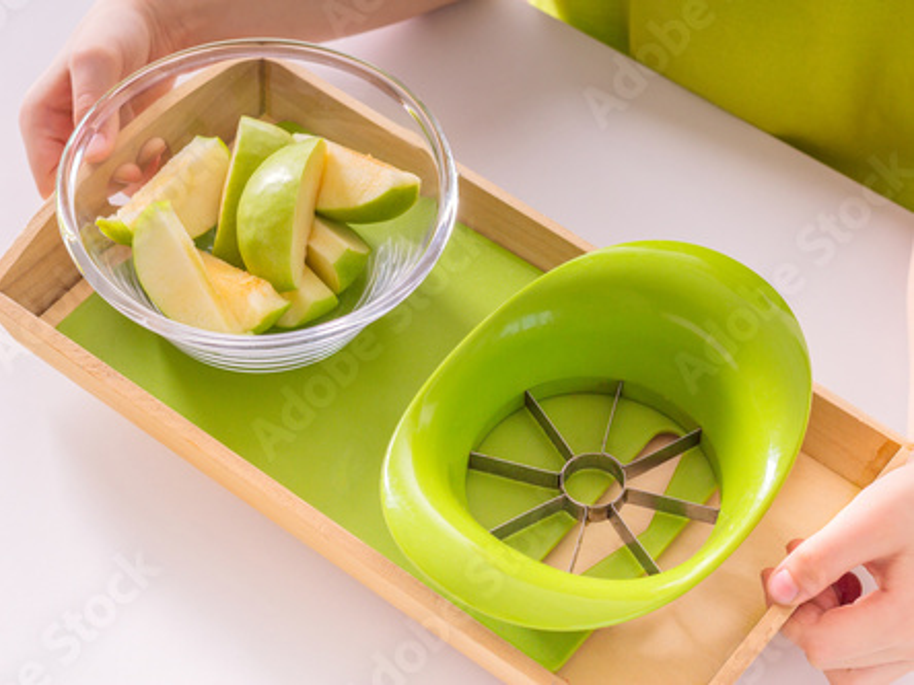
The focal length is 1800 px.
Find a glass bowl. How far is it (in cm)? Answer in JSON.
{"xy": [217, 110], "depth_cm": 78.1}
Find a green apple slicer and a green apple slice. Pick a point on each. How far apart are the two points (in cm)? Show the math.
Green apple slicer: pixel (602, 437), depth ≈ 70.2 cm
Green apple slice: pixel (280, 212), depth ≈ 70.2 cm
Gap in the image plane ≈ 15.3 cm
Depth gap = 70.2 − 70.2 = 0.0 cm
Total distance = √(gap in the image plane² + depth gap²) = √(15.3² + 0.0²) = 15.3 cm
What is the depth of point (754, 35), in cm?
83.7
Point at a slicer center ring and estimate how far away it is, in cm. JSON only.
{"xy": [602, 467], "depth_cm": 69.5}
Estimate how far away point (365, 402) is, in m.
0.716
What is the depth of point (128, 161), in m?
0.759
